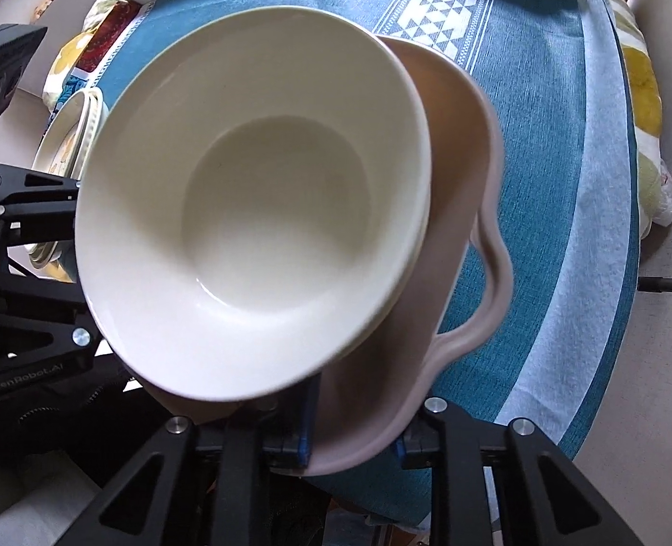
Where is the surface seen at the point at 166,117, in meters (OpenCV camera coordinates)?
(-0.068, -0.062, 0.091)

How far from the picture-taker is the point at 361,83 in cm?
7.6

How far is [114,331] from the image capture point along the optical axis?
7.0 cm

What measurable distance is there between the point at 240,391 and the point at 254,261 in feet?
0.204

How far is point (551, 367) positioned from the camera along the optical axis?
10.0 centimetres

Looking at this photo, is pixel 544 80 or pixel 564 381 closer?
pixel 564 381

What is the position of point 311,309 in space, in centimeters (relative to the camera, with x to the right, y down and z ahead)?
(-0.9, 1.3, 10.3)

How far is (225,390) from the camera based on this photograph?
0.208 ft

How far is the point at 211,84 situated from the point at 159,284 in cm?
8.1

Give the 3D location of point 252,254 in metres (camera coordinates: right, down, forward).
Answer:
(-0.033, -0.007, 0.114)

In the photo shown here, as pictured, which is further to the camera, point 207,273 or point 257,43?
point 207,273

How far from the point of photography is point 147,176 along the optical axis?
0.098m

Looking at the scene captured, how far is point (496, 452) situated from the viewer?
61 mm

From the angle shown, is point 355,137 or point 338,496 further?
point 338,496

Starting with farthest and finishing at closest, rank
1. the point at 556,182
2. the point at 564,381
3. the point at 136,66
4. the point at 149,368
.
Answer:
1. the point at 136,66
2. the point at 556,182
3. the point at 564,381
4. the point at 149,368

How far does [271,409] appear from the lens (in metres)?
0.077

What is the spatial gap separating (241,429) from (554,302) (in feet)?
0.458

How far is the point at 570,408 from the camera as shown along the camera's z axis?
7.9cm

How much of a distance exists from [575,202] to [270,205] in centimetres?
14.8

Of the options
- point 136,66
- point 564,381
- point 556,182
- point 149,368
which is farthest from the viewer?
point 136,66

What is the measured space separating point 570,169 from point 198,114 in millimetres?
181

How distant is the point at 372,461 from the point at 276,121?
16.5 centimetres

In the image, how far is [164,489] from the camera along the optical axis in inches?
1.75
